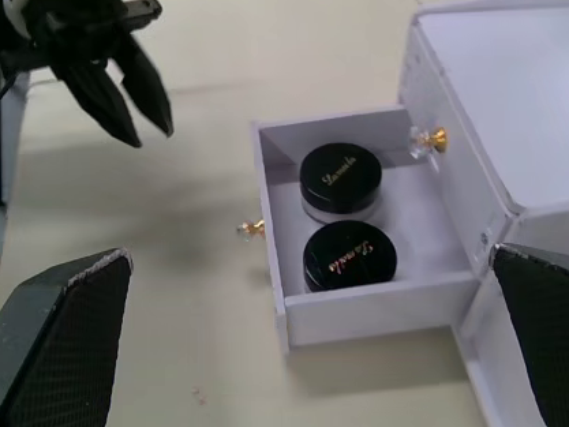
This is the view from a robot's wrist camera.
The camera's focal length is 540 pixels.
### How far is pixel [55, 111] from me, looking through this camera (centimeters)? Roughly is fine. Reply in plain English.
Depth: 46 centimetres.

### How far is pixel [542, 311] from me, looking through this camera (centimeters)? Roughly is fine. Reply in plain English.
Depth: 9 centimetres.

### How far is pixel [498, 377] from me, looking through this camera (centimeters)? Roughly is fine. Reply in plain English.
Depth: 27 centimetres.

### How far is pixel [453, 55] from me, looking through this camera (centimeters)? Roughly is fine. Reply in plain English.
Depth: 30 centimetres.

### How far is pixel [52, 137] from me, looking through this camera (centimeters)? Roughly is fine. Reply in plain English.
Depth: 44 centimetres.

